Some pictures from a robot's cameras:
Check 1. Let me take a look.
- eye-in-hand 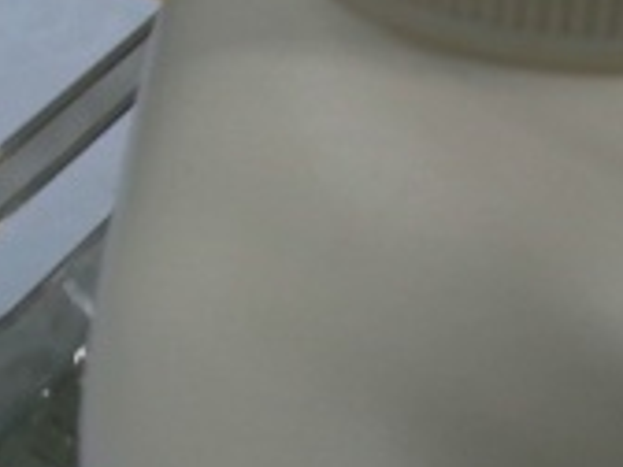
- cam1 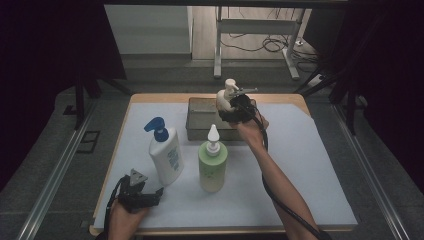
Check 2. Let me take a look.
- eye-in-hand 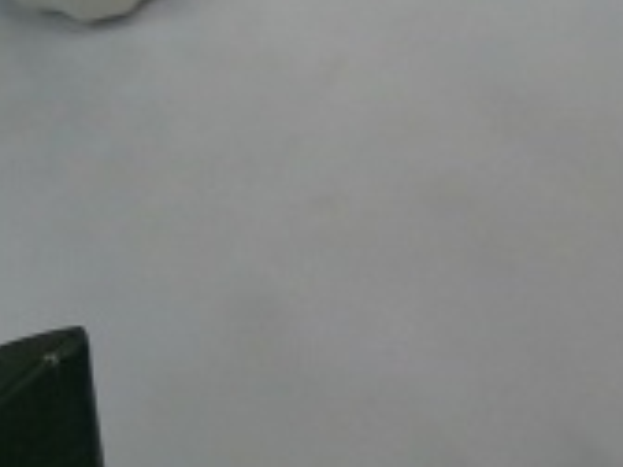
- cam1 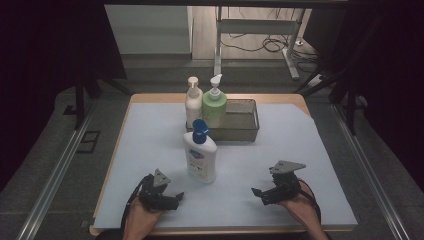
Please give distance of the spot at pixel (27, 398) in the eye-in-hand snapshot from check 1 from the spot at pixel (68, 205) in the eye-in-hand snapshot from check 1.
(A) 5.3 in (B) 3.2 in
B
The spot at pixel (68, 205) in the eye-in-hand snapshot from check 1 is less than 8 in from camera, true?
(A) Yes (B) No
B
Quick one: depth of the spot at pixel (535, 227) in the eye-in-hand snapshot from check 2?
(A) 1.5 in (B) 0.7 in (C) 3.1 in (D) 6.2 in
D
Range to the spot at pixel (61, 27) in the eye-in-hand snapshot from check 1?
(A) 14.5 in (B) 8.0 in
A
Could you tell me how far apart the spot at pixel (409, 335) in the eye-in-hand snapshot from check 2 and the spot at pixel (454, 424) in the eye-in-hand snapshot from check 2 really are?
0.8 in
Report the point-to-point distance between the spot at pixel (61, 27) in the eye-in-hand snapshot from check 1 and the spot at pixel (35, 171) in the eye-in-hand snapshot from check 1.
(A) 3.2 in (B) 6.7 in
B
